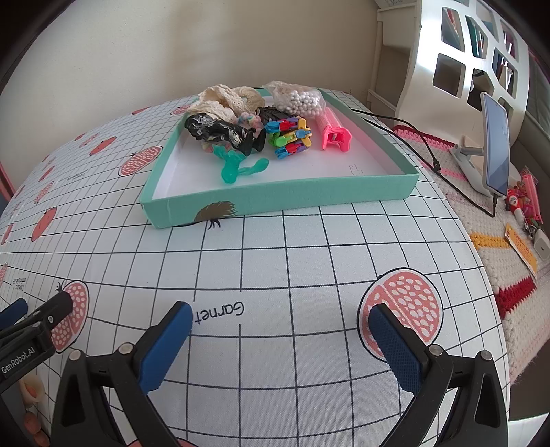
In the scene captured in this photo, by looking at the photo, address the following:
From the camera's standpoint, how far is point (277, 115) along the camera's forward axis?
21.4cm

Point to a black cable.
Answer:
(430, 148)

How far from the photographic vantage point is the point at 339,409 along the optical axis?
0.266 feet

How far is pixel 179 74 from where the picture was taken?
1.346 feet

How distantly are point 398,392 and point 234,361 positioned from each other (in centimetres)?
9.4

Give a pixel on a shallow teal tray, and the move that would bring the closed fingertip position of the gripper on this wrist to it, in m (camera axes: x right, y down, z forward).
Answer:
(275, 199), offset (-0.004, -0.067, 0.020)

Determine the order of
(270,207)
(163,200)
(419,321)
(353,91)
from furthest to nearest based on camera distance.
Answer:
(353,91), (270,207), (163,200), (419,321)

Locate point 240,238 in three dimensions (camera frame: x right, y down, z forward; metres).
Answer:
(-0.027, -0.003, 0.146)

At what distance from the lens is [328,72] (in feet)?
1.427

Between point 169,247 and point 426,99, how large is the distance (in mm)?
417

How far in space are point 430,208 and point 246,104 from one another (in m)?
0.258

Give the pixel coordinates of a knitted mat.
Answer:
[497, 259]

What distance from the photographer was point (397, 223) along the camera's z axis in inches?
6.16

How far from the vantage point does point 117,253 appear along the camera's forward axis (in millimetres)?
137

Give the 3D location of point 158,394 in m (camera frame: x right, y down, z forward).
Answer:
(-0.068, 0.085, 0.081)

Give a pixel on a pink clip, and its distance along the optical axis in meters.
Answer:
(335,132), 0.204 meters

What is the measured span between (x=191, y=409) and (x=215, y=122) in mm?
241

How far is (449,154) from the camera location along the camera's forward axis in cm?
26.7

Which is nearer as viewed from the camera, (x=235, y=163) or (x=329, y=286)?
(x=329, y=286)

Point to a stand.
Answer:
[471, 168]

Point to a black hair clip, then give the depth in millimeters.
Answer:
[223,131], 186 millimeters

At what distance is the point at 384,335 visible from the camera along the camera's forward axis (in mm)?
85

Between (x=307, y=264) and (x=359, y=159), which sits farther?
(x=359, y=159)
